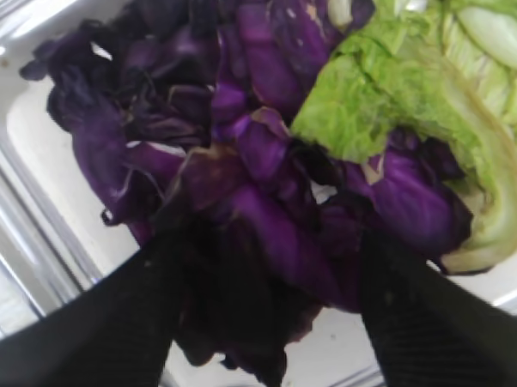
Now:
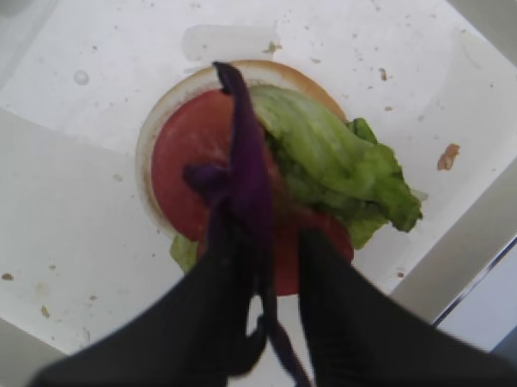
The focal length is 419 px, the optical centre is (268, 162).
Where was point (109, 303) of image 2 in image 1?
out of view
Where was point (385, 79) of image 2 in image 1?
out of view
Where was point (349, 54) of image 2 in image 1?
out of view
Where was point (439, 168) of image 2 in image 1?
out of view
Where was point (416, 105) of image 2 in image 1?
out of view
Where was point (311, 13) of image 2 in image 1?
out of view
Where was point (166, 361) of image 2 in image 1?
on the gripper
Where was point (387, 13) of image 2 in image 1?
out of view
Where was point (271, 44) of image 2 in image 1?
out of view
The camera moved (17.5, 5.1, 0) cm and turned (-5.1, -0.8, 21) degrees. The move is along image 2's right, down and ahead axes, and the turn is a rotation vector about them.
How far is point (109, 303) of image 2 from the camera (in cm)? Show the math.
In image 1: out of view, so can't triangulate
Estimated depth ≈ 19.8 cm
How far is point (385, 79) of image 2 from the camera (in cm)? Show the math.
In image 1: out of view, so can't triangulate
Estimated depth ≈ 17.8 cm
